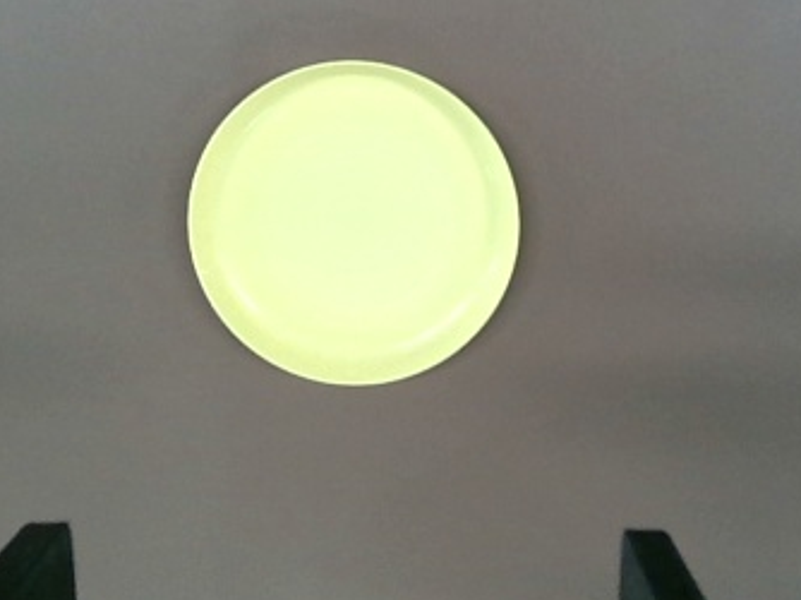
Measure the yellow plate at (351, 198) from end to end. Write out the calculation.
True size ~ 18.5 cm
Edge pixels: (188, 222), (519, 222)
Apparent size = 519 - 188 = 331 px
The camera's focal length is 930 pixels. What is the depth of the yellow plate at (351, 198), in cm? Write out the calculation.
Depth = focal length * true size / apparent size = 930 * 18.5 / 331 = 52.0 cm
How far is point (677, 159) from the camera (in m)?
0.522
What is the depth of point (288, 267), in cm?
53.2
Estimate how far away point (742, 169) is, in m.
0.523
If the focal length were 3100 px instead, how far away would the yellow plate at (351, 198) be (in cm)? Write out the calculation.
Depth = focal length * true size / apparent size = 3100 * 18.5 / 331 = 173.3 cm
